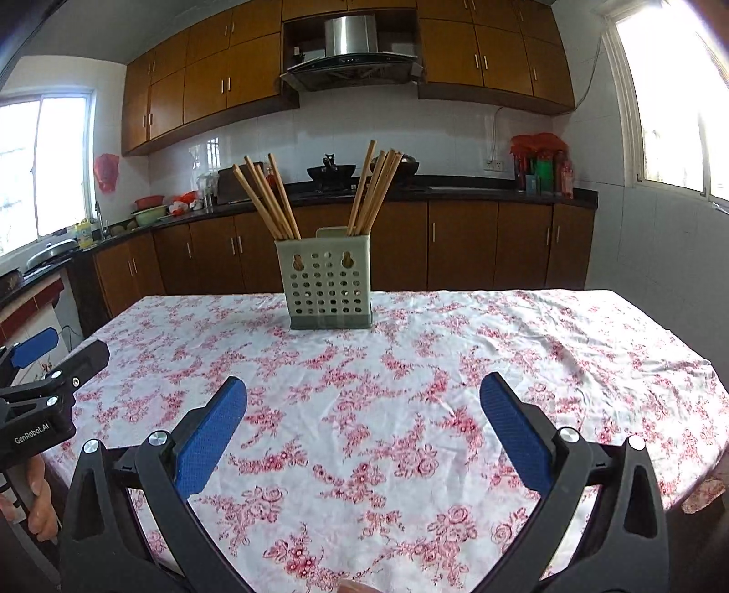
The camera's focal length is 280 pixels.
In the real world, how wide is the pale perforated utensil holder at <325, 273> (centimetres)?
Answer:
I'd put it at 12.8 centimetres.
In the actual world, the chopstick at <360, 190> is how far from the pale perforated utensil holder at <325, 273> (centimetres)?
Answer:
roughly 12.8 centimetres
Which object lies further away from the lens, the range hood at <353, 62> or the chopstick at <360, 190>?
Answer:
The range hood is the farther one.
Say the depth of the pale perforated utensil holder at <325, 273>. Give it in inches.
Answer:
The pale perforated utensil holder at <325, 273> sits about 15.4 inches away.
